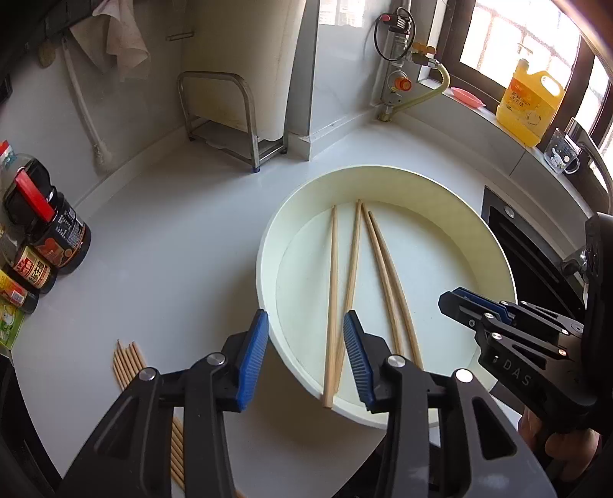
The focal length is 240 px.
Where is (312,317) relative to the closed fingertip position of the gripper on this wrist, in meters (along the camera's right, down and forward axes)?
(0.006, 0.025, 0.096)

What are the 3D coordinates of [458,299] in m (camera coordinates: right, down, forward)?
(0.114, 0.032, 0.147)

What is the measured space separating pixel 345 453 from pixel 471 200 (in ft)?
1.58

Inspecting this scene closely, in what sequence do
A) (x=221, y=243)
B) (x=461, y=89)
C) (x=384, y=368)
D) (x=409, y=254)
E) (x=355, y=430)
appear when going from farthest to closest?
(x=461, y=89) > (x=221, y=243) > (x=409, y=254) > (x=355, y=430) > (x=384, y=368)

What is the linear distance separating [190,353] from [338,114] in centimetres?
46.0

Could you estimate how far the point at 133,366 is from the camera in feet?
0.65

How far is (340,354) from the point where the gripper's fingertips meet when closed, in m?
0.10

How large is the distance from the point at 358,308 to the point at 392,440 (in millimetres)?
192

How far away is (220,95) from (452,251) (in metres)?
0.41

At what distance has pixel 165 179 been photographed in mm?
359

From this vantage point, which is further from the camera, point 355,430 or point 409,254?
point 409,254

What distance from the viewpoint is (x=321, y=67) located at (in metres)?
0.27

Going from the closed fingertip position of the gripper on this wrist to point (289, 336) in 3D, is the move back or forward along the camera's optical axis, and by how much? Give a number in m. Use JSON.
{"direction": "forward", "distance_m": 0.086}

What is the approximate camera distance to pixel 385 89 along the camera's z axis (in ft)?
1.42

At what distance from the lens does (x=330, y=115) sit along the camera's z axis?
377mm

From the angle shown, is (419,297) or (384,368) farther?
(419,297)

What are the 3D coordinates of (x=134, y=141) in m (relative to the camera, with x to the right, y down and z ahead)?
(-0.329, -0.221, 0.321)

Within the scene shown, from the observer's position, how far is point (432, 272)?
0.26 meters

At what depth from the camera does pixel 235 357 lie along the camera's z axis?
0.267 feet

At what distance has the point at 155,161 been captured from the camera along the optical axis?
1.266 feet

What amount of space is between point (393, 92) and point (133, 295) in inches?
24.78

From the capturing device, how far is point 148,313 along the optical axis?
236 millimetres

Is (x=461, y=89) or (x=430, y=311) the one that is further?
(x=461, y=89)

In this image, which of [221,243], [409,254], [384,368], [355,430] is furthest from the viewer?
[221,243]

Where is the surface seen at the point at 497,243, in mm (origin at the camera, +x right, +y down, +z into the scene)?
(240, -17, 222)

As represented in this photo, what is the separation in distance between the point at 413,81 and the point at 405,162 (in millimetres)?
243

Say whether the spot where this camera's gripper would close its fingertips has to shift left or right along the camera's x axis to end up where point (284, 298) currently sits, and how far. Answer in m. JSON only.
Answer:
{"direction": "left", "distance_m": 0.021}
